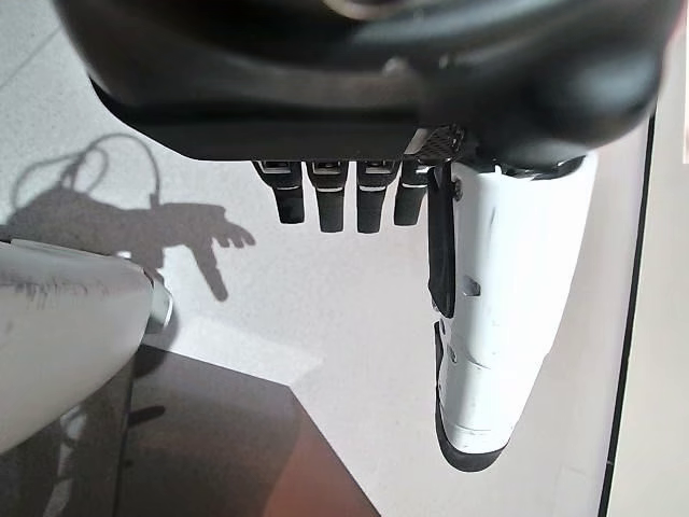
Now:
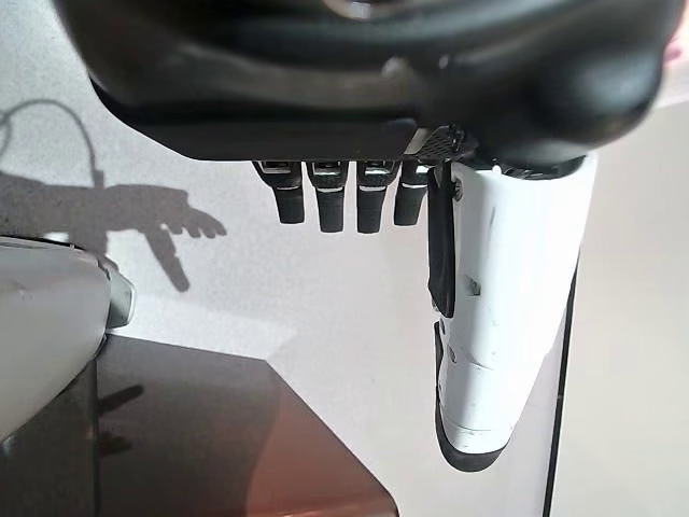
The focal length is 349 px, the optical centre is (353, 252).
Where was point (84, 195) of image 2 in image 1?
[142, 216]
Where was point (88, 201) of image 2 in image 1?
[145, 221]
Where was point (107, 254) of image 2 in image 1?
[158, 270]
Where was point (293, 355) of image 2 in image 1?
[317, 385]
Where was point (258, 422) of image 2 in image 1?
[275, 449]
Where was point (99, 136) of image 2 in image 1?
[163, 169]
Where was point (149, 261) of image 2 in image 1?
[192, 281]
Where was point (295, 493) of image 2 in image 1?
out of view
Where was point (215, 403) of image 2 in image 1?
[237, 424]
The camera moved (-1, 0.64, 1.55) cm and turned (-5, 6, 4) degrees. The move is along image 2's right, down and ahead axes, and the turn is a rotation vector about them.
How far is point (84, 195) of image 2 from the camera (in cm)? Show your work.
Match in image 1: (142, 216)
Lens distortion: small
With the camera's turn undone = (142, 216) rotated by (5, -6, -4) degrees = (82, 199)
Parallax in y = 199 - 195 = 4 px, too small to triangulate
Estimated depth ~ 48.0 cm
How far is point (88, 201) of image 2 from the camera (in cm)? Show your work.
Match in image 1: (145, 221)
Lens distortion: small
With the camera's turn undone = (145, 221) rotated by (5, -6, -4) degrees = (86, 204)
Parallax in y = 204 - 201 = 3 px, too small to triangulate
Estimated depth ~ 48.4 cm
